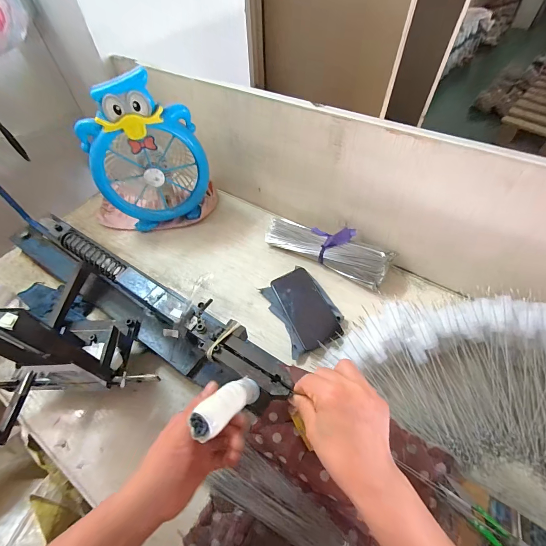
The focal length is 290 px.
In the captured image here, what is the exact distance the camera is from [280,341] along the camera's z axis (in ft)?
1.714

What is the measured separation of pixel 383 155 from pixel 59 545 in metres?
0.602

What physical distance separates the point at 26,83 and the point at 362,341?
3.469 ft

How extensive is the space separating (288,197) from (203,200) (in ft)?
0.698

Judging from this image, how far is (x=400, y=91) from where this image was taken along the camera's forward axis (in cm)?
205.8

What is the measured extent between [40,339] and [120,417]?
0.727ft

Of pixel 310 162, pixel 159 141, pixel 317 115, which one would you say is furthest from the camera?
pixel 159 141

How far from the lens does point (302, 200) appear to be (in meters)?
0.646

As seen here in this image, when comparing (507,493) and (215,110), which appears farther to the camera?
(215,110)

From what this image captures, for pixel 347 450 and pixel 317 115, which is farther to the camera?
pixel 317 115

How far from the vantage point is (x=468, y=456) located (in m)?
0.409

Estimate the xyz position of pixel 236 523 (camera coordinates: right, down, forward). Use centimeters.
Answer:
(-4.6, 31.7, 36.9)

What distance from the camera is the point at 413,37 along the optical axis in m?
1.852

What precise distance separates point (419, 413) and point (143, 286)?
443mm

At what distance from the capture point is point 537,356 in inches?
17.23

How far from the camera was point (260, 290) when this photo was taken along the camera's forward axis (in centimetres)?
58.5

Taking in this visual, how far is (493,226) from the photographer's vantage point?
0.442 meters

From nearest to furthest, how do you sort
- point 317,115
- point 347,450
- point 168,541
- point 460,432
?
1. point 347,450
2. point 168,541
3. point 460,432
4. point 317,115

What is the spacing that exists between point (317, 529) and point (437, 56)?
2493 mm

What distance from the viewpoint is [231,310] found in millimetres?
567

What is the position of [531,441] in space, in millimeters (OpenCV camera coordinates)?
(362, 237, 407)

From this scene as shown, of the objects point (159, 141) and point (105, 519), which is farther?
point (159, 141)

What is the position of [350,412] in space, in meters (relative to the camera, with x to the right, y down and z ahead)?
(0.066, 0.119, 0.249)
